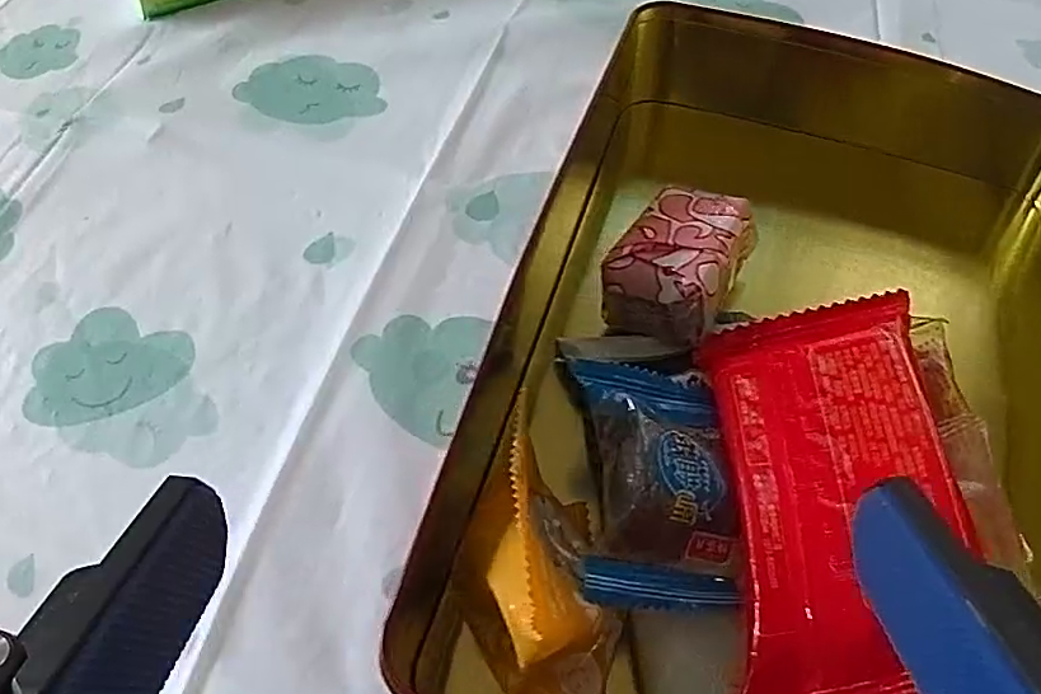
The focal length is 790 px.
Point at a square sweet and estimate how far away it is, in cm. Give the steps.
Pixel: (678, 257)
Endpoints: (605, 253), (735, 277)
Size in pixels = √((735 - 605)² + (277 - 253)²) = 132 px
Actual size ≈ 3.7 cm
Distance from the camera = focal length × actual size / size in pixels = 790 × 3.7 / 132 = 22.1 cm
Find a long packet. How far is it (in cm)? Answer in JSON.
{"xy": [810, 492], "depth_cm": 16.4}
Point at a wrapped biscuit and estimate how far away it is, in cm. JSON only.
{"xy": [656, 478], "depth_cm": 16.8}
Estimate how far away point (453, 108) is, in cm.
30.6
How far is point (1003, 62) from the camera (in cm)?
33.1
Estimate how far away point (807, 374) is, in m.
0.188
